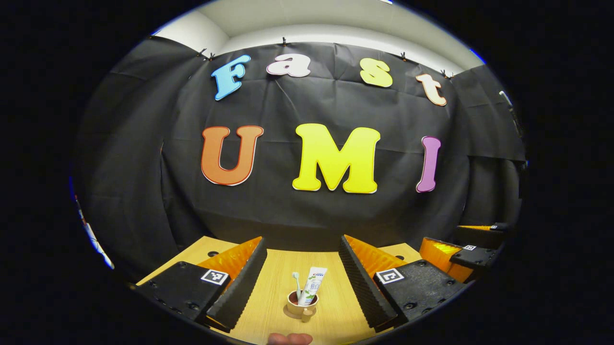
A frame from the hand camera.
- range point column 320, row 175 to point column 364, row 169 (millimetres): 186
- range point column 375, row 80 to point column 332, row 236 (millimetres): 918
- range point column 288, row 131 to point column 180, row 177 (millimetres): 566
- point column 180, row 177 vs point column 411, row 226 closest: point column 180, row 177
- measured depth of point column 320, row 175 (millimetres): 597
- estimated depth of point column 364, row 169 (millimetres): 594
